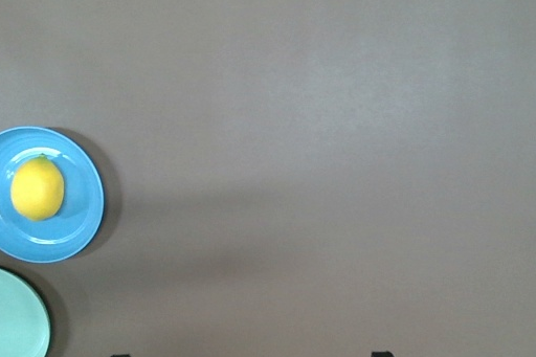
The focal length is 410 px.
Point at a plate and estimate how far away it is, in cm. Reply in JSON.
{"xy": [84, 203], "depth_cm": 59.5}
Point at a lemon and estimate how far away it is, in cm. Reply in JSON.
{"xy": [38, 188], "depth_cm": 53.9}
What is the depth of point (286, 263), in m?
0.610
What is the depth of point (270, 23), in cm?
56.0
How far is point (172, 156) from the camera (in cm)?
59.3
